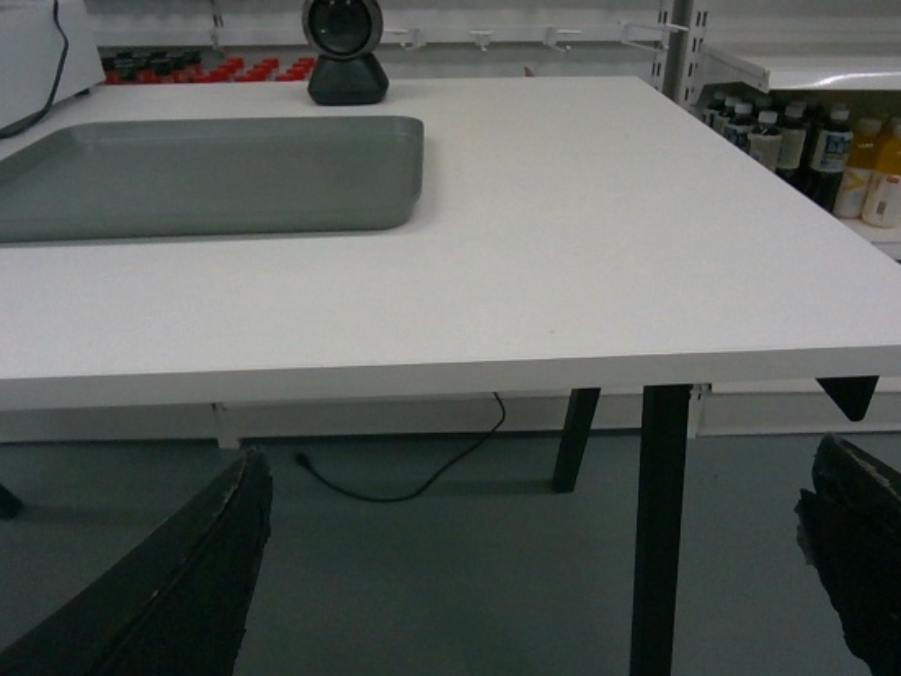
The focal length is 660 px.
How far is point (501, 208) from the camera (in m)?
0.51
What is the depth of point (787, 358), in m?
0.34
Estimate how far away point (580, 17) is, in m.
1.35
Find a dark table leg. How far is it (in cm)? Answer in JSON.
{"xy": [666, 404], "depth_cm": 57.4}
